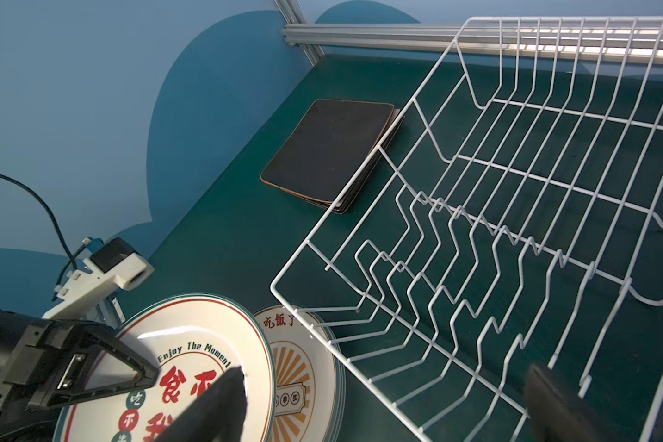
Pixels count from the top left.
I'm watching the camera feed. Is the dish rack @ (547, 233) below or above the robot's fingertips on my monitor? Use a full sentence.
In the frame, the dish rack @ (547, 233) is above the robot's fingertips.
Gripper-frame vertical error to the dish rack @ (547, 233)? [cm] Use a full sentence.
In the gripper's own frame, the vertical correction needed to align with the dish rack @ (547, 233) is 9.7 centimetres down.
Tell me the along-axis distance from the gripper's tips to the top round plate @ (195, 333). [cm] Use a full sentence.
The top round plate @ (195, 333) lies ahead of the gripper tips, along the gripper axis, by 15.0 centimetres.
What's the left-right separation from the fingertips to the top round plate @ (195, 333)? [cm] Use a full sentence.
Measured sideways from the fingers, the position of the top round plate @ (195, 333) is 16.9 centimetres to the left.
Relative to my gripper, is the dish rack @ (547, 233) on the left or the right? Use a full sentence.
With the gripper as reference, the dish rack @ (547, 233) sits to the right.
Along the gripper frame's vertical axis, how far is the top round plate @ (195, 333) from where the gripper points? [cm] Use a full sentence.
The gripper's vertical error to the top round plate @ (195, 333), expressed in its own frame, is 14.7 centimetres down.
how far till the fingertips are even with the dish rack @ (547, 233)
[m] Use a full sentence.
Only counting the approach direction, the dish rack @ (547, 233) is forward of the fingertip plane by 0.233 metres.
